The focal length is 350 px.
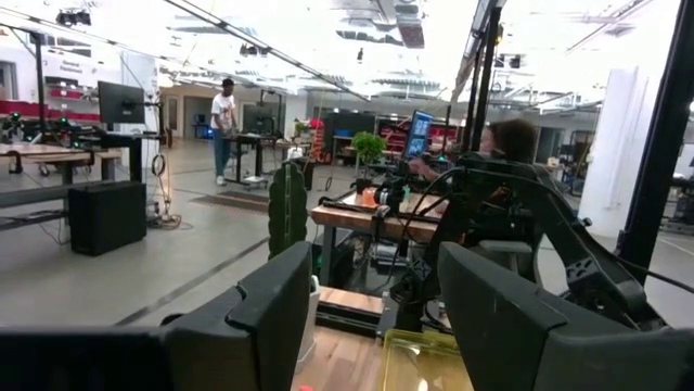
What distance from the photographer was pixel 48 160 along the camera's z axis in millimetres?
2895

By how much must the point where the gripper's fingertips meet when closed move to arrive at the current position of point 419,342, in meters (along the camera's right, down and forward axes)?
(0.121, 0.251, 0.546)

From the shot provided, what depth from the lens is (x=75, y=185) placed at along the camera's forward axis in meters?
3.222

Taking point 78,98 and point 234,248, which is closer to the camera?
point 234,248

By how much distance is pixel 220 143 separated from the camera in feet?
18.855

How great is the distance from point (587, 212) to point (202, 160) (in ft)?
20.359

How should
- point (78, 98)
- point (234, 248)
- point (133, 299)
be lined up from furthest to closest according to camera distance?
point (78, 98)
point (234, 248)
point (133, 299)

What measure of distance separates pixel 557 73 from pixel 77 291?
19.788ft

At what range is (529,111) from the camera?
5.256 metres

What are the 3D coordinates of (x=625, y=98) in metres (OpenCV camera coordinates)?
(3.525, -1.277, 4.435)

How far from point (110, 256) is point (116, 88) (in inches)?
73.77

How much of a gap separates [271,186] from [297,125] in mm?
5284

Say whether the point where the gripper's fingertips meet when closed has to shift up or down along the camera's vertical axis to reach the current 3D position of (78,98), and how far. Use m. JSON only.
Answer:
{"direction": "up", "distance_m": 1.205}

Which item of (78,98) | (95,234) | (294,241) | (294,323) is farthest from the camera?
(78,98)

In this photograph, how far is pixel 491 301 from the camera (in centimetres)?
7.4

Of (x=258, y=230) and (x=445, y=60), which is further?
(x=445, y=60)

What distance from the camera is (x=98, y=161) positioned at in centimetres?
365.1

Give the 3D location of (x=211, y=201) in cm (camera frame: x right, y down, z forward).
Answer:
(-208.1, 4.7, 531.2)

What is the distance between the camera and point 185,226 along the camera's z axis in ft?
13.558

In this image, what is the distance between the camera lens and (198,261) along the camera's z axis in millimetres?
3243

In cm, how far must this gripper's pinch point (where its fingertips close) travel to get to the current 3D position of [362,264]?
273.9

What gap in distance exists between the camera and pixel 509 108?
5.313m

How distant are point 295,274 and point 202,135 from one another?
271.18 inches

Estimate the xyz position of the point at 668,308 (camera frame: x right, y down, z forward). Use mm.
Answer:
(2835, 981, 3086)

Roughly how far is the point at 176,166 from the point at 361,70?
11.791 ft

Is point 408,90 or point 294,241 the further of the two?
point 408,90

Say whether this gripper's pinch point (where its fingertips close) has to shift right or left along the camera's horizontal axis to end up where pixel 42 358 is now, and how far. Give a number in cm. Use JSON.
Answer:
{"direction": "left", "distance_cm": 4.0}
